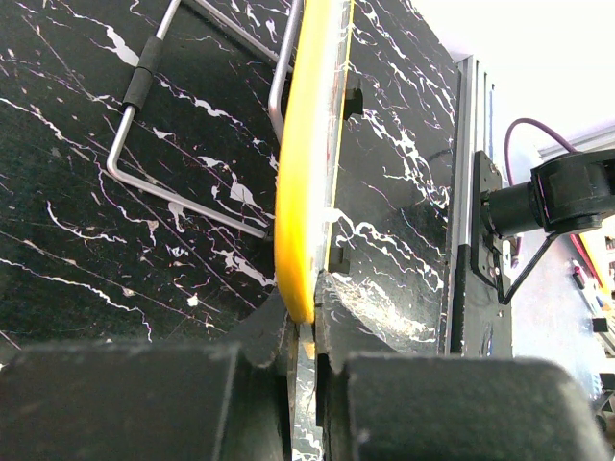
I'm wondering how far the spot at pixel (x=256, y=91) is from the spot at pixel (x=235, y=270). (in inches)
5.5 inches
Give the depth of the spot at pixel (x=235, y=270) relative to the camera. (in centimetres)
24.1 centimetres
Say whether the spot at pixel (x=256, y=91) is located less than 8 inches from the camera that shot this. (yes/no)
no
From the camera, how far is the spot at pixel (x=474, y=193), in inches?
19.6 inches
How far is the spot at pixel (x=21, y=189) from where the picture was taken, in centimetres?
17.4 centimetres
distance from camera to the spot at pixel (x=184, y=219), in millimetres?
225 millimetres
